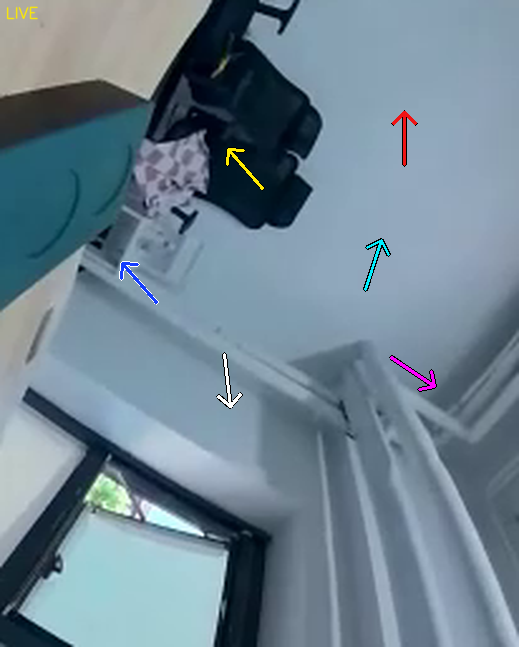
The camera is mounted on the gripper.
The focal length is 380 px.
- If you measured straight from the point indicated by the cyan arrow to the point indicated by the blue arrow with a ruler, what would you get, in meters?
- 1.64 m.
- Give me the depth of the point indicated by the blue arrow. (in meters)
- 2.07 m.
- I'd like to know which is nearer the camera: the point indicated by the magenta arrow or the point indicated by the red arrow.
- The point indicated by the red arrow.
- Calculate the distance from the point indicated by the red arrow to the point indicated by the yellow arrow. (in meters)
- 1.13 m.
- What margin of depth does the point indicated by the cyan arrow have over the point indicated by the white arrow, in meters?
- 0.34 m.
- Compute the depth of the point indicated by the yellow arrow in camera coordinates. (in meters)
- 2.05 m.
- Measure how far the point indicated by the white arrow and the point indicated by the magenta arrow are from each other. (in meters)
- 1.60 m.
